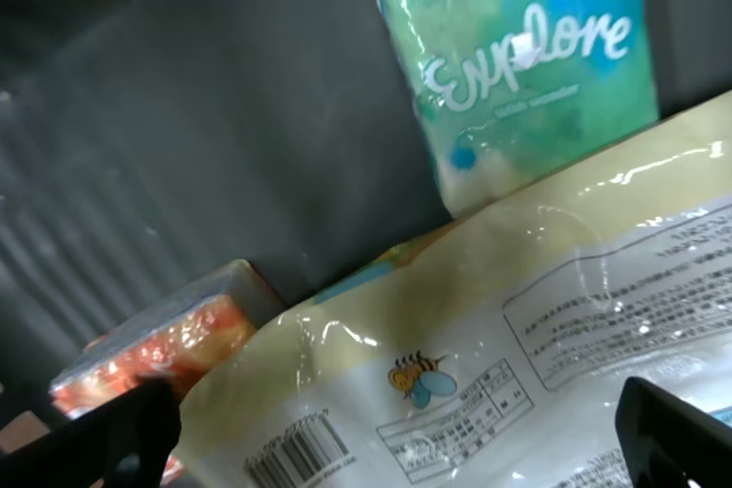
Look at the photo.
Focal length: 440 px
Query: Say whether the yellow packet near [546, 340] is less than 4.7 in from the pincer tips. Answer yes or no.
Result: Yes
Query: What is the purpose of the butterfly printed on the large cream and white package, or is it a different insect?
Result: It is a cartoon bee, not a butterfly.
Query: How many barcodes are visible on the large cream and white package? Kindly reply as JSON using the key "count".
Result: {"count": 1}
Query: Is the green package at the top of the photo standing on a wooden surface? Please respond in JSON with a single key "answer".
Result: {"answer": "no"}
